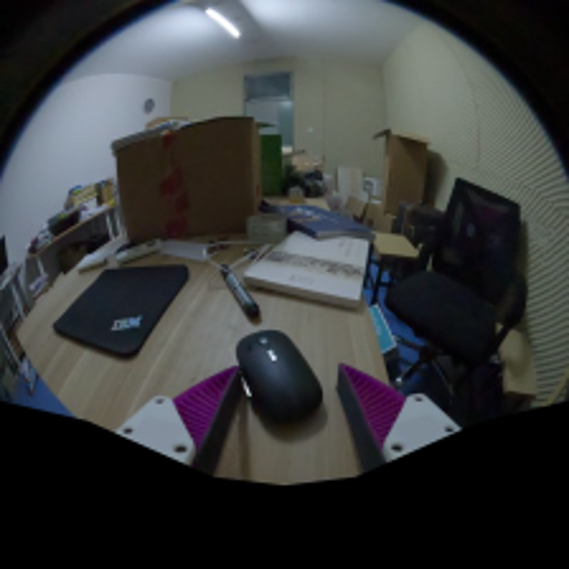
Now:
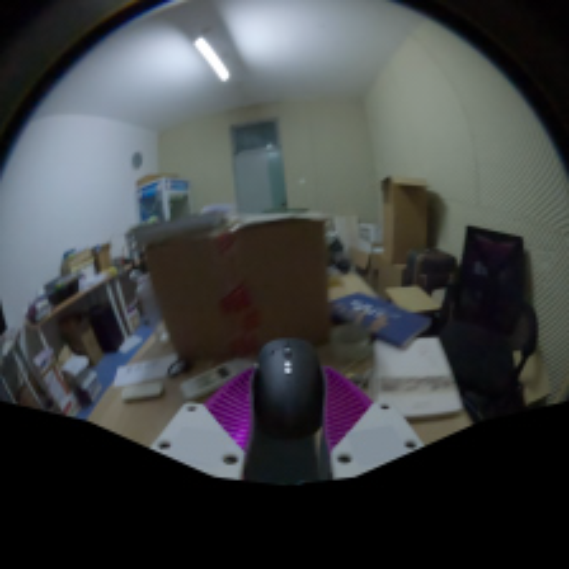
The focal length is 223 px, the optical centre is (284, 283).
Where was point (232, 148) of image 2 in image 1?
[244, 95]
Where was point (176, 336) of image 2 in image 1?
[128, 222]
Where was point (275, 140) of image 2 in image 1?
[288, 91]
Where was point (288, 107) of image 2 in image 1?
[304, 63]
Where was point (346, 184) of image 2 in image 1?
[355, 137]
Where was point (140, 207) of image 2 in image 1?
hidden
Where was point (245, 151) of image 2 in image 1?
[256, 98]
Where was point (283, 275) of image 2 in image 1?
[209, 161]
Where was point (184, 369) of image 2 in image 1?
[127, 246]
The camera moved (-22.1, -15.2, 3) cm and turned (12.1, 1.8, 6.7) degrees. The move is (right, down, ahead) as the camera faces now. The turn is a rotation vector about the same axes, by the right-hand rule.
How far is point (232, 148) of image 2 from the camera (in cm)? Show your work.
Match in image 1: (244, 95)
Lens distortion: too large to triangulate
Estimated depth ≈ 320.5 cm
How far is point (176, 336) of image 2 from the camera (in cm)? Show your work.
Match in image 1: (128, 222)
Lens distortion: too large to triangulate
Estimated depth ≈ 49.2 cm
